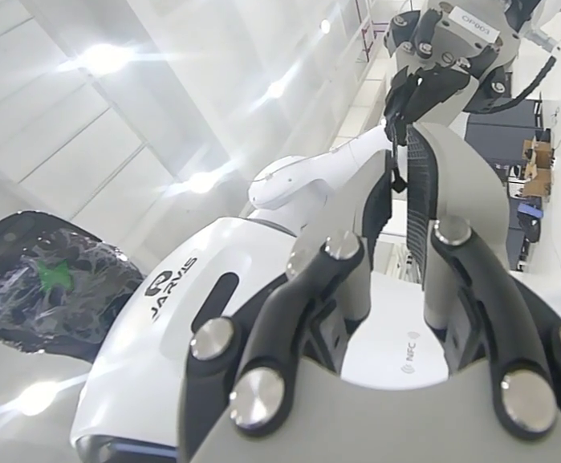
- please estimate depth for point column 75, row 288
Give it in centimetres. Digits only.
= 53.5
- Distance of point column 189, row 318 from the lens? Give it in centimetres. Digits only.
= 45.5
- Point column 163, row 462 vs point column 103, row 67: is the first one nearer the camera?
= yes
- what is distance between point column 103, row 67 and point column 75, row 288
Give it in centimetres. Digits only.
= 397.1
